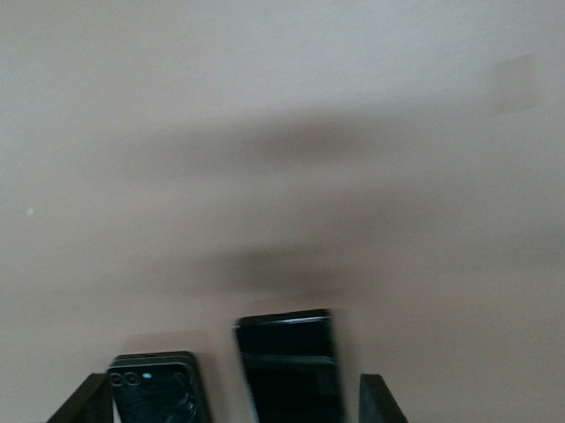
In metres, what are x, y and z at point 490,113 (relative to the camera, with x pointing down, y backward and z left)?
(-0.056, -0.249, -0.121)

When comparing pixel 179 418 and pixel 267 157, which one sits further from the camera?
pixel 179 418

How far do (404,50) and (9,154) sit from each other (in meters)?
0.268

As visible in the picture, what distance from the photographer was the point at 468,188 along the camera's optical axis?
10.35 inches

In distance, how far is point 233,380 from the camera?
32.2 cm

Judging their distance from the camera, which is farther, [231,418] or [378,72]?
[231,418]

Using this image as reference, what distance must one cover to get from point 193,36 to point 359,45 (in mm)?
97

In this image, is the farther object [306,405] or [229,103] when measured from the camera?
[306,405]

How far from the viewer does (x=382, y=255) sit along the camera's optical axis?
28.0 cm

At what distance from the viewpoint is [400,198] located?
268 mm

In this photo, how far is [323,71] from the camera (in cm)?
25.1

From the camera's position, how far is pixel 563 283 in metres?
0.275

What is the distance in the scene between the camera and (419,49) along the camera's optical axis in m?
0.243

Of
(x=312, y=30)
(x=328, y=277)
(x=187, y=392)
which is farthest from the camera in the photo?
(x=187, y=392)

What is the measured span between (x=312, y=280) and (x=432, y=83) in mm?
144

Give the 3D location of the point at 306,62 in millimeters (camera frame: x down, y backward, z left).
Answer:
(-88, -250, -14)

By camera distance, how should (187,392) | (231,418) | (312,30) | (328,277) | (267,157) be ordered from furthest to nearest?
(231,418)
(187,392)
(328,277)
(267,157)
(312,30)

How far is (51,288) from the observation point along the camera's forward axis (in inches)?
12.28

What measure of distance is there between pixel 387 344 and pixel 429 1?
0.220 meters

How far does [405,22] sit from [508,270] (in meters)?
0.167

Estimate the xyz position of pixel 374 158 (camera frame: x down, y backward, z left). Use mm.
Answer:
(-33, -263, -56)

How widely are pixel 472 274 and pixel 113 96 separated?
10.24 inches

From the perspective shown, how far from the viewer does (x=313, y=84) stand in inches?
9.97
